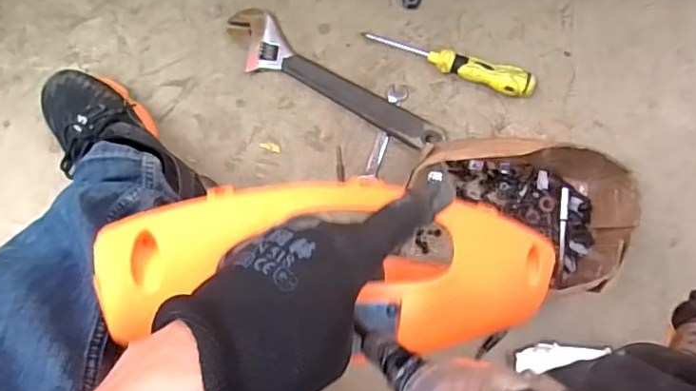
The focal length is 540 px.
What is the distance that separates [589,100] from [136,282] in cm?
52.5

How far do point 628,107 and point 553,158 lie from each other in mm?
111

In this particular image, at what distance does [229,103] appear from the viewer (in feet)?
2.15

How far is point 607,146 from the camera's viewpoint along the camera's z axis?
0.60m

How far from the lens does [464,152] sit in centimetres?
52.4

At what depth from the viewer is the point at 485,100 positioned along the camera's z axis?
623mm

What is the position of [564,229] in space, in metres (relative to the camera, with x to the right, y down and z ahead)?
(0.229, 0.036, 0.571)

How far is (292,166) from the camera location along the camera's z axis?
0.63 metres

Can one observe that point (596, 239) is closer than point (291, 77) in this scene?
Yes

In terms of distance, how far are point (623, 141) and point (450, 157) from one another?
22.0 cm

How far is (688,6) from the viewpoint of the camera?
617 millimetres

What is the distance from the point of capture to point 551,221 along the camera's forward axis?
1.902 ft

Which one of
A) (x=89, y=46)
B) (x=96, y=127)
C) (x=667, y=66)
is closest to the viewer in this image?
(x=96, y=127)

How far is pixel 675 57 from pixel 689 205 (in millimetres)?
168

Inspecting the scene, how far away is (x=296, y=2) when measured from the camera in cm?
66.2

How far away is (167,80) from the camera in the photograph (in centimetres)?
66.2

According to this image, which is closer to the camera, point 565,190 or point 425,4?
point 565,190

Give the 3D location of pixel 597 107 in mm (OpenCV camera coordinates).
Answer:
(278, -97, 603)

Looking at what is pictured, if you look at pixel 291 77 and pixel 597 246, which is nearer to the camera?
pixel 597 246

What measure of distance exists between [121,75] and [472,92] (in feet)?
1.41

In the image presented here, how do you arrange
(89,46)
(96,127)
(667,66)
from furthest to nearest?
(89,46), (667,66), (96,127)

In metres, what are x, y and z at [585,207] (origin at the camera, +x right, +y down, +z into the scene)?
(0.255, 0.013, 0.582)

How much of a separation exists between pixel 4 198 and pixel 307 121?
390mm
